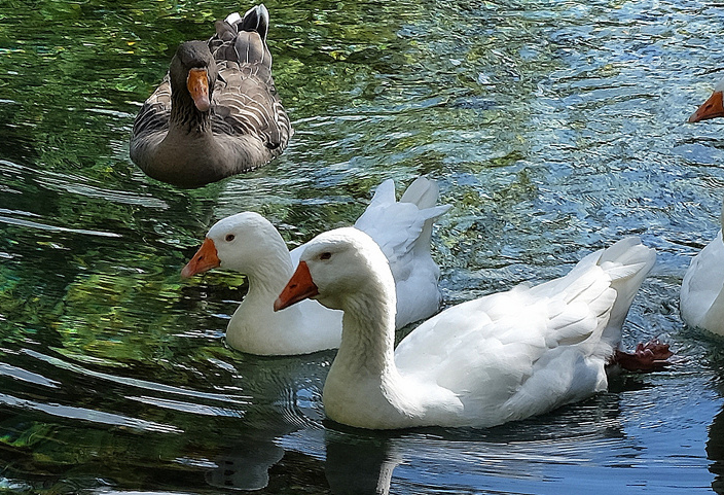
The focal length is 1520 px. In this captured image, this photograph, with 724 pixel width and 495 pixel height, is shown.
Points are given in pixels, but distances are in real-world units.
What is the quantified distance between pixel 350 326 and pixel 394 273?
0.90m

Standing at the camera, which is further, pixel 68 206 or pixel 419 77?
pixel 419 77

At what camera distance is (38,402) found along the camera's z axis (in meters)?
6.18

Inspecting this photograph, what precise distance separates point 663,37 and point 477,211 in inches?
111

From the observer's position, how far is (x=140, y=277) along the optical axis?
7373mm

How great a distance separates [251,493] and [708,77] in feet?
16.7

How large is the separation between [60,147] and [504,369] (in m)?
3.51

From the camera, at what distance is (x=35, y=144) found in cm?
858

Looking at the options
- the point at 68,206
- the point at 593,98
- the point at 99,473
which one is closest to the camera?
the point at 99,473

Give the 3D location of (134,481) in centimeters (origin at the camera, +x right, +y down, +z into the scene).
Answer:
(-86, 88, 574)

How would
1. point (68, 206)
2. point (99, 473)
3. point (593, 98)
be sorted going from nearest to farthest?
point (99, 473)
point (68, 206)
point (593, 98)

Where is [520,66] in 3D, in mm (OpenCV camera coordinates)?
(1027, -1173, 9849)

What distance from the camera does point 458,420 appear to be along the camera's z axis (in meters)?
6.29

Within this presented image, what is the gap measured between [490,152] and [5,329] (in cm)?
318

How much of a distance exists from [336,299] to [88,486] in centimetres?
127

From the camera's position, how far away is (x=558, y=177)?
847 cm

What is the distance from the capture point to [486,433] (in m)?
6.32

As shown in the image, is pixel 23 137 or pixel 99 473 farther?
pixel 23 137

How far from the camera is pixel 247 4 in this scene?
1073 centimetres

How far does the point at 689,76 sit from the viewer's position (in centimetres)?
972

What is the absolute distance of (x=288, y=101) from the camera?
970 centimetres

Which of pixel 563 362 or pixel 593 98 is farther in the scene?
pixel 593 98

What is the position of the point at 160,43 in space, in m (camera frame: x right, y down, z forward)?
(-1.35, -1.37, 10.11)
